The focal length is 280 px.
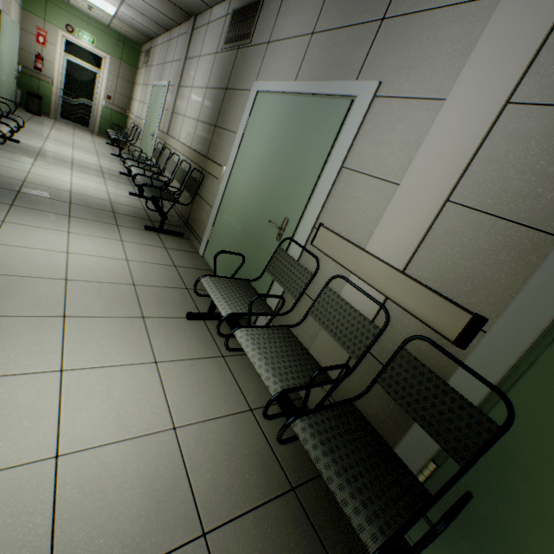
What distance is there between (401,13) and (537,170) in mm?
1433

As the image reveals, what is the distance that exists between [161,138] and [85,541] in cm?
670

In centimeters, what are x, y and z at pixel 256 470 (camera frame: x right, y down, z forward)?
(-11, 103, 147)

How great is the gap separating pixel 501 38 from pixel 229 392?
245cm

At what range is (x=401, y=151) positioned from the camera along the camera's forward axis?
5.63 ft

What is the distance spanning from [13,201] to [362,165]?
3.69 m

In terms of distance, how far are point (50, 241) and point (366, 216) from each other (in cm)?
288

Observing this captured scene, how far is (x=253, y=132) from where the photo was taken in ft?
10.1

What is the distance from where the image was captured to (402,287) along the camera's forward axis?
158 centimetres

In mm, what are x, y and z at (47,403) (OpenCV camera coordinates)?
(-1125, 621, 1355)

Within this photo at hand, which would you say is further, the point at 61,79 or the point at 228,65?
the point at 61,79

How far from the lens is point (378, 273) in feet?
5.58

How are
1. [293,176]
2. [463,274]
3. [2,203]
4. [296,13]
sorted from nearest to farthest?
[463,274] < [293,176] < [296,13] < [2,203]

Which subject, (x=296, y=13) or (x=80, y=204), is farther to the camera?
(x=80, y=204)

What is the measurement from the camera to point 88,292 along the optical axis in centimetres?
221

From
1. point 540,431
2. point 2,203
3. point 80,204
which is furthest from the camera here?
point 80,204

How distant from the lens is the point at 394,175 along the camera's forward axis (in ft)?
5.70

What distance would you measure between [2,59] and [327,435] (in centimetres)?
948

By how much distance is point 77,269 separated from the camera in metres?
2.42

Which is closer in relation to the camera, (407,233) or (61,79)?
(407,233)

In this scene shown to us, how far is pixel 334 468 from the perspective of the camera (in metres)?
1.12

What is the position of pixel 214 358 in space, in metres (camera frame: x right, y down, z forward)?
(-0.48, 0.62, 2.10)

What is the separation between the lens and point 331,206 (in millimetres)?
2109
